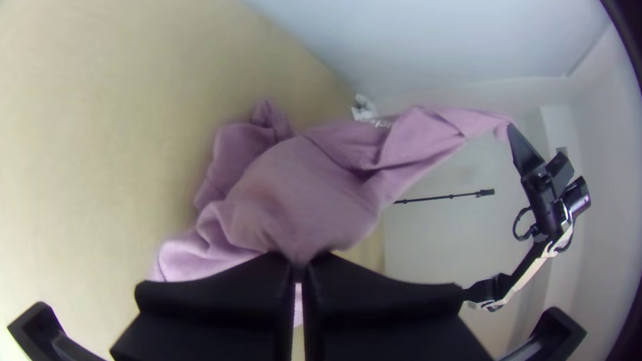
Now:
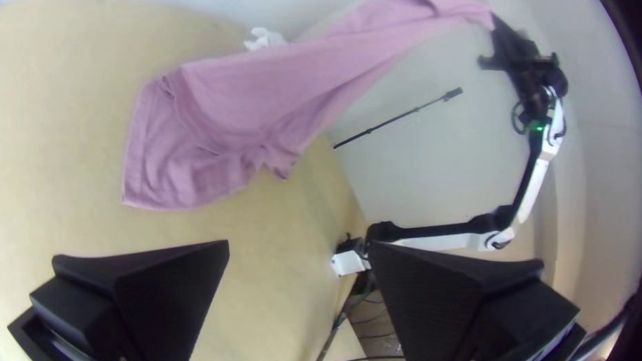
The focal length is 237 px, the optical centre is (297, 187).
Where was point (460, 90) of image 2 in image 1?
[493, 191]
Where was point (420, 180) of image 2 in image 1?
[431, 256]
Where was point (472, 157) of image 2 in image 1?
[483, 250]
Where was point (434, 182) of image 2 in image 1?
[443, 262]
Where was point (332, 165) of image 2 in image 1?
[379, 230]
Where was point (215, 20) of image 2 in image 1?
[337, 80]
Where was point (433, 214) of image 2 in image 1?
hidden
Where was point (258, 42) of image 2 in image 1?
[363, 115]
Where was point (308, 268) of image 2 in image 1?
hidden
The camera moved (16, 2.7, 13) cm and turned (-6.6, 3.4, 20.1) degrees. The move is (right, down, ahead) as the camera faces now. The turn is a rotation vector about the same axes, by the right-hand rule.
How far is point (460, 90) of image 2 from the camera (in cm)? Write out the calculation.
Match in image 1: (493, 191)
Lens distortion: too large to triangulate
Depth ≈ 100.5 cm
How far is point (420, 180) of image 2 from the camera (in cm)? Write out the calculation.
Match in image 1: (431, 256)
Lens distortion: too large to triangulate
Depth ≈ 148.4 cm
